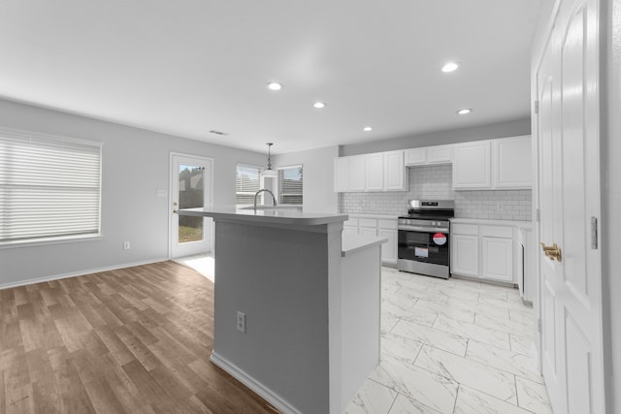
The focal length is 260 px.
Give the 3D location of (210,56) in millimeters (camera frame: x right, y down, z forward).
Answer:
(-912, -1366, 2379)

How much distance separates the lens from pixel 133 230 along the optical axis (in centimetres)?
466

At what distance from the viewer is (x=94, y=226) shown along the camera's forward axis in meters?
4.29

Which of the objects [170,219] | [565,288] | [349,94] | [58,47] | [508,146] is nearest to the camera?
[565,288]

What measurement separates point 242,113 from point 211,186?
2.48 metres

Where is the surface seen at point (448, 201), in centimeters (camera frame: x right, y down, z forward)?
(246, -10, 466)

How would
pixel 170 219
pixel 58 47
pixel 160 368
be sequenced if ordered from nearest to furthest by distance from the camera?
pixel 160 368
pixel 58 47
pixel 170 219

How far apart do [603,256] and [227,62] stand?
9.19ft

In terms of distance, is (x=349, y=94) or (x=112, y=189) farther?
(x=112, y=189)

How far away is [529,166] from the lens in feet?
12.2

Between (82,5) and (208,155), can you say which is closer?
(82,5)

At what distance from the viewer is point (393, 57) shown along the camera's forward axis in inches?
93.4

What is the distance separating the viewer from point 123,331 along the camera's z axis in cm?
240

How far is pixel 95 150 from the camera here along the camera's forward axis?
421cm

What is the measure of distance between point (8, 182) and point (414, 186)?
20.5 feet

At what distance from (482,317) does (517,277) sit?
1327 millimetres

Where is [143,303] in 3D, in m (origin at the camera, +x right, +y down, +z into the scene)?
(-1.94, 1.12, 3.03)

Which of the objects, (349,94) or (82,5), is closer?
(82,5)

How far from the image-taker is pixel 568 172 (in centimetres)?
105

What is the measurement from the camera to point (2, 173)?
346cm

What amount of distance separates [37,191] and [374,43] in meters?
4.84

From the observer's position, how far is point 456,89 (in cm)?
302

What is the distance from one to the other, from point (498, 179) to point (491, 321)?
88.8 inches
